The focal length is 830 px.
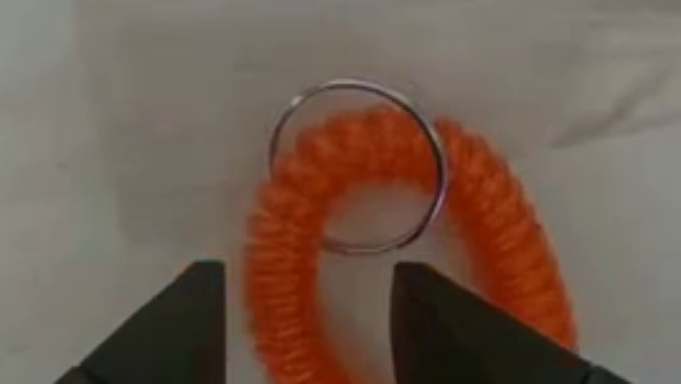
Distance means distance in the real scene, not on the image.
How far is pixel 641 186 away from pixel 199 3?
71 millimetres

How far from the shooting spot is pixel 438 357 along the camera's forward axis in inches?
3.53

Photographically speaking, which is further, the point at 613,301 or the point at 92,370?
the point at 613,301

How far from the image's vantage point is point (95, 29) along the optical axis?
0.377 ft

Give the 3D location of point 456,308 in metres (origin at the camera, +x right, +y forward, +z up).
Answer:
(0.012, 0.092, -0.013)

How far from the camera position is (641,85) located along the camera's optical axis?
0.13 metres

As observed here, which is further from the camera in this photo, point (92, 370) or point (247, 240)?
point (247, 240)

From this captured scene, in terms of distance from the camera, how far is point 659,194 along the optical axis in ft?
0.42

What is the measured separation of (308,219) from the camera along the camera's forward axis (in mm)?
117

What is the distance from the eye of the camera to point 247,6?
4.61 inches

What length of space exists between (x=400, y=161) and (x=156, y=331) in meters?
0.05

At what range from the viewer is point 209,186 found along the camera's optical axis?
12.0 centimetres

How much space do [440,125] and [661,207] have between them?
0.04 meters

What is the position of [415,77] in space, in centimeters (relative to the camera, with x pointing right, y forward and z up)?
(1.1, 12.1, 1.7)

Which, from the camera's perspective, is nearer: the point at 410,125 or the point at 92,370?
the point at 92,370

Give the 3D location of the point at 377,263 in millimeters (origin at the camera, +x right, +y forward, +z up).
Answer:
(5, 124, -10)

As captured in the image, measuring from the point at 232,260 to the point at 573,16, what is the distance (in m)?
0.06

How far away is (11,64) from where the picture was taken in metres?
0.11

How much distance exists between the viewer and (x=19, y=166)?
116 millimetres
